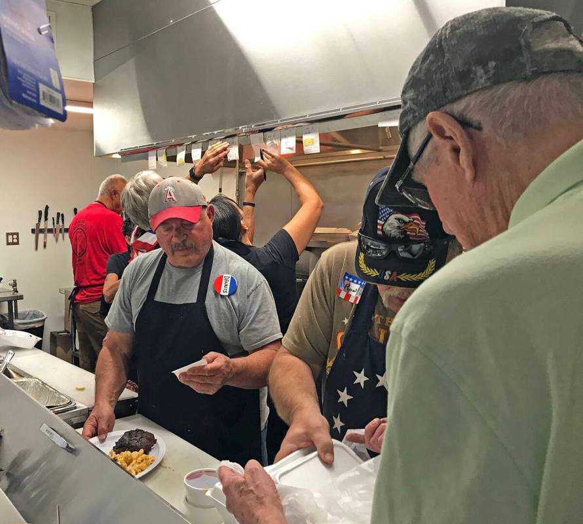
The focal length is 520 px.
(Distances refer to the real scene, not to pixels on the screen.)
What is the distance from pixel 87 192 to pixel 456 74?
6729 millimetres

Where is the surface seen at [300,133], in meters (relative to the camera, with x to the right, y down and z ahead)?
(0.04, -0.60, 2.42)

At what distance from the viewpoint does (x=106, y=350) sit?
2.19m

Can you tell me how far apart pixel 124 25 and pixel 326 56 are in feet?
5.76

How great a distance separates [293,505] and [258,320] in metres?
1.06

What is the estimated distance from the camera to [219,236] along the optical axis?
2504 millimetres

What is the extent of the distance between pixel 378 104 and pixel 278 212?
2180 millimetres

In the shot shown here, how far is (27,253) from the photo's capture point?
6277mm

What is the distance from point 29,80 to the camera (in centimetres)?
73

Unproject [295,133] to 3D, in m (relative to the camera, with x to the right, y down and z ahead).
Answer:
(0.02, -0.60, 2.42)

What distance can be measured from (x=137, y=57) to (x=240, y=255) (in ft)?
5.21

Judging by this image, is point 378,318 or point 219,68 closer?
point 378,318

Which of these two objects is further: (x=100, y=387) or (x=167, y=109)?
(x=167, y=109)

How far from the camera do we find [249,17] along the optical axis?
252 centimetres

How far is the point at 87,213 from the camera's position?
432 cm

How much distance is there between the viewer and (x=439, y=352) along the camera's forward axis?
0.45 meters

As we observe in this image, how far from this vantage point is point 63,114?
81 centimetres

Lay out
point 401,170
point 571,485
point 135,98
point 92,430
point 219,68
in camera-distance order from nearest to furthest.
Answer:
point 571,485
point 401,170
point 92,430
point 219,68
point 135,98

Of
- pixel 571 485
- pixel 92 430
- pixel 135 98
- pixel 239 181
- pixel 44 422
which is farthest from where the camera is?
pixel 239 181

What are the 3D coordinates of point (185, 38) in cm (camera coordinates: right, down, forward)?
(-58, -123, 283)

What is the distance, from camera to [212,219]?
7.42ft

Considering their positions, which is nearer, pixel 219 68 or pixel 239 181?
pixel 219 68

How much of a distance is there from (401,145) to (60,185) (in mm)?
6480
